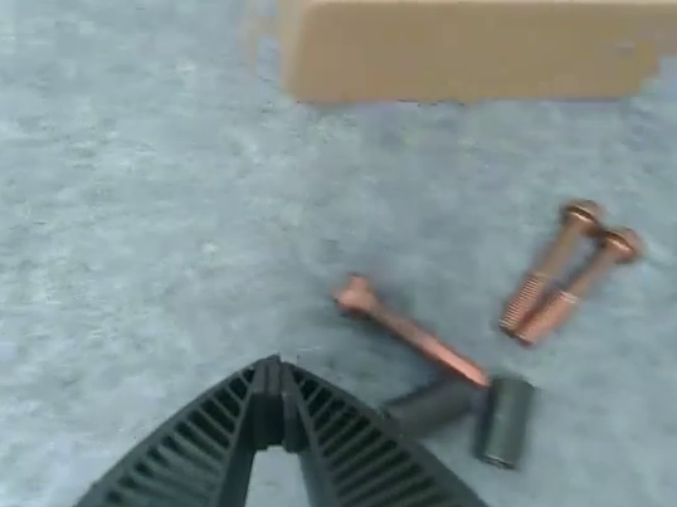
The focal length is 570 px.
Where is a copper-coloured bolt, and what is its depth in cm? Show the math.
Pixel: (581, 215)
Endpoints: (502, 313), (593, 202)
Size in pixels = √((593 - 502)² + (313 - 202)²) = 144 px
True size ≈ 6.7 cm
Depth = focal length · true size / size in pixels = 570 · 6.7 / 144 = 26.5 cm
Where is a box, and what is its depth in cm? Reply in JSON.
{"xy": [360, 38], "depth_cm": 23.7}
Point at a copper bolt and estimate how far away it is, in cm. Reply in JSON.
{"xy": [621, 247], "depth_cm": 26.0}
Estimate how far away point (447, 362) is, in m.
0.239
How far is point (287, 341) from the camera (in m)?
0.240
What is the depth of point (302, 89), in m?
0.268
